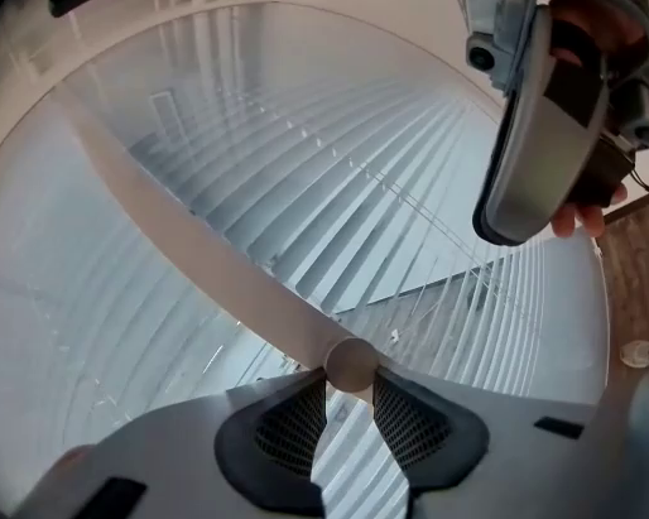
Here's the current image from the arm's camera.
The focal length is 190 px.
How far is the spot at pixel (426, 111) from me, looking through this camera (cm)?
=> ~32.7 cm.
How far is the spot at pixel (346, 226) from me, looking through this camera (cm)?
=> ~20.8 cm.
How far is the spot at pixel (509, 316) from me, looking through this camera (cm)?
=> ~20.1 cm.
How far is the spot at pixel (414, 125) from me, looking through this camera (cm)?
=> ~29.3 cm.
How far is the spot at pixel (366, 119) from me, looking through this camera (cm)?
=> ~27.0 cm.
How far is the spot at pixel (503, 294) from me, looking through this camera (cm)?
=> ~21.4 cm.
